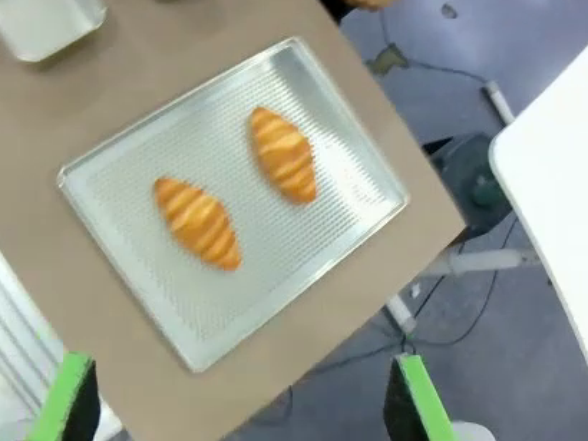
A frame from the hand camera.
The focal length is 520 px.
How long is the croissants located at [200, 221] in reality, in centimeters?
12.7 centimeters
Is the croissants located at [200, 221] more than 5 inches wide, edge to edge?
No
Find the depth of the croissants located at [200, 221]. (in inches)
24.2 inches
